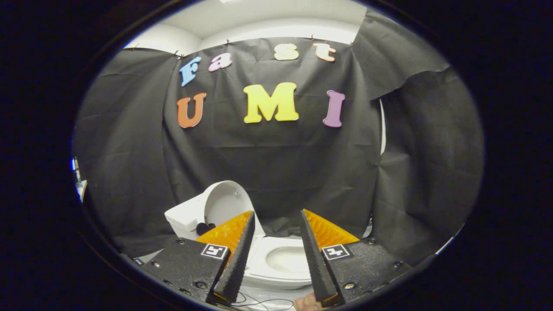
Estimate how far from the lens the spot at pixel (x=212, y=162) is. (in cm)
101.2 cm
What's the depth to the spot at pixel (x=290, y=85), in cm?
86.6 cm
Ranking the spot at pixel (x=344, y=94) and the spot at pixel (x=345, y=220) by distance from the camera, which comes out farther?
The spot at pixel (x=345, y=220)
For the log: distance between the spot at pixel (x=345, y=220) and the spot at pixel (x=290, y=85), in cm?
133.1 cm
